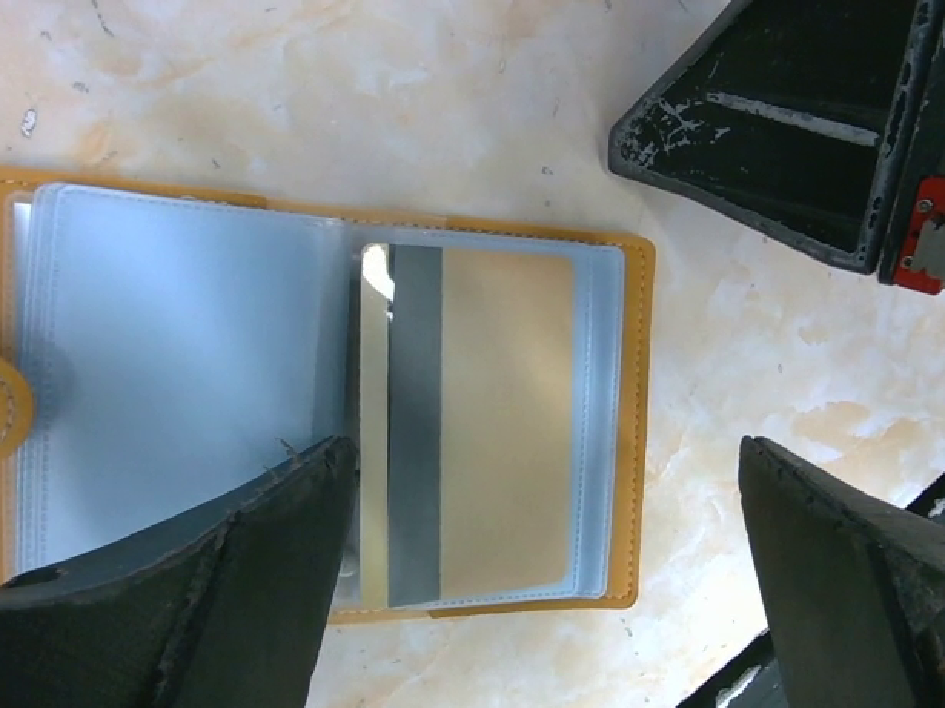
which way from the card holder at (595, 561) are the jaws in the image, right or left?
left
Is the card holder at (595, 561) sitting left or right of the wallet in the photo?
right
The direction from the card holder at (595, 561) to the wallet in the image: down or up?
up
